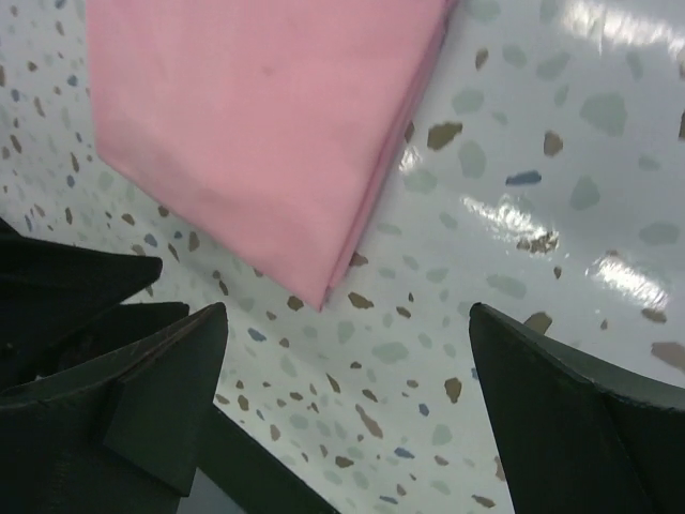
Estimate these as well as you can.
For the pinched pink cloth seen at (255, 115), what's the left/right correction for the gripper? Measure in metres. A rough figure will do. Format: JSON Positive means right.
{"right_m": -0.06}

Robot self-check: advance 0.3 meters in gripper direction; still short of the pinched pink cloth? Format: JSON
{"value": false}

